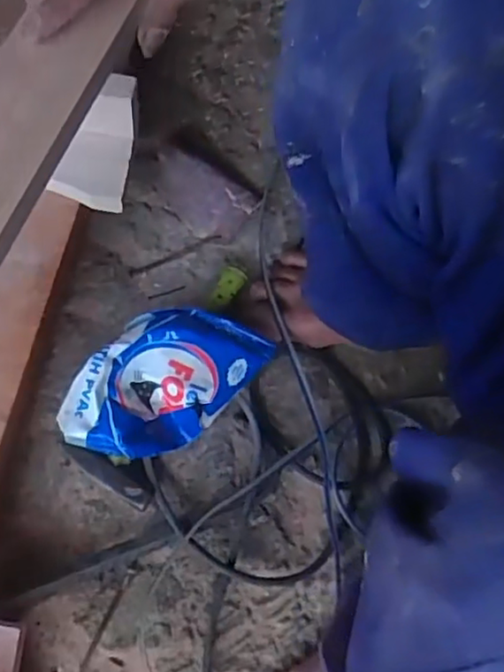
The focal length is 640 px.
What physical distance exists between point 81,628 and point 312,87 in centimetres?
45.7

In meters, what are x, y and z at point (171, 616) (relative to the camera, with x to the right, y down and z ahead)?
(-0.070, 0.229, 0.531)

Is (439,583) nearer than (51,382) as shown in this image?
Yes

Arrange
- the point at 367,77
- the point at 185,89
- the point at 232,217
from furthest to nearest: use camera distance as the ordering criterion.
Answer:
the point at 185,89, the point at 232,217, the point at 367,77

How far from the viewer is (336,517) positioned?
0.574m

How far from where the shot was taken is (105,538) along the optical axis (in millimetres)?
541

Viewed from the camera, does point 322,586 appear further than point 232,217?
No

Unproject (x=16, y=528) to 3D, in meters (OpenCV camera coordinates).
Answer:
(-0.204, 0.163, 0.528)

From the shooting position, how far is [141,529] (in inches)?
21.57

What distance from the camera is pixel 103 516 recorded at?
546 millimetres

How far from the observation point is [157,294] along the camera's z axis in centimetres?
62.0

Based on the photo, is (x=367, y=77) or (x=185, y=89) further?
(x=185, y=89)

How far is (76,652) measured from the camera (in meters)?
0.518

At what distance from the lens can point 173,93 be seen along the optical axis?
2.271 ft

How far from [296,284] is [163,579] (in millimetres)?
286

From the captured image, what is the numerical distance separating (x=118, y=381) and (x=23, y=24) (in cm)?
29.9

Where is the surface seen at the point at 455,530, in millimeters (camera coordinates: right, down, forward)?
(52, 51, 182)

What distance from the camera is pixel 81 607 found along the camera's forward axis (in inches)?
20.61

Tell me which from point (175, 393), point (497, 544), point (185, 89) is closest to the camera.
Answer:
point (497, 544)

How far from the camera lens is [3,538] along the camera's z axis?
52.1 centimetres

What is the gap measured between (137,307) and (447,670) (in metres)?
0.489

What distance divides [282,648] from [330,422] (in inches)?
7.51

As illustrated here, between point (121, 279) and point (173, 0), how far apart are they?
0.932 ft
